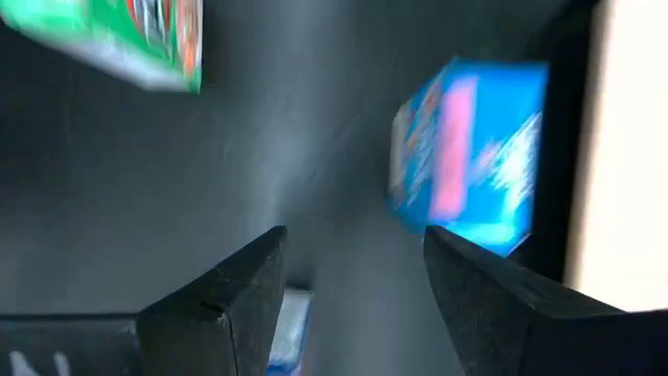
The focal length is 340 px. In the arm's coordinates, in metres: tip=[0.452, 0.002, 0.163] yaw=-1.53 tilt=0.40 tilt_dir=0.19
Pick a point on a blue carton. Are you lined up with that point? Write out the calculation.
Blue carton: at (467, 123)
Going straight down, the gripper lands at: (360, 219)
Gap right in the picture ≈ 0.042 m
Gap up in the picture ≈ 0.046 m
Picture right, in the arm's axes = (cos(yaw), sin(yaw)) = (cos(-1.53), sin(-1.53)) = (0.041, -0.999)
Picture up, in the arm's axes = (-sin(yaw), cos(yaw)) = (0.999, 0.041)
Move = gap right × picture right + gap up × picture up = 0.042 × (0.041, -0.999) + 0.046 × (0.999, 0.041) = (0.048, -0.040) m
Target = tip + move = (0.452, 0.002) + (0.048, -0.040) = (0.500, -0.038) m
Length of the move = √(0.048² + (-0.040)²) = 0.062 m
Lined up (within 0.02 m)? 0.062 ≥ 0.02, so no
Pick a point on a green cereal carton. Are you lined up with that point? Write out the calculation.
Green cereal carton: at (136, 37)
Going straight down, the gripper lands at: (360, 219)
Gap right in the picture ≈ -0.117 m
Gap up in the picture ≈ 0.100 m
Picture right, in the arm's axes = (cos(yaw), sin(yaw)) = (cos(-1.53), sin(-1.53)) = (0.041, -0.999)
Picture up, in the arm's axes = (-sin(yaw), cos(yaw)) = (0.999, 0.041)
Move = gap right × picture right + gap up × picture up = -0.117 × (0.041, -0.999) + 0.100 × (0.999, 0.041) = (0.095, 0.121) m
Target = tip + move = (0.452, 0.002) + (0.095, 0.121) = (0.547, 0.123) m
Length of the move = √(0.095² + 0.121²) = 0.154 m
Lined up (within 0.02 m)? 0.154 ≥ 0.02, so no
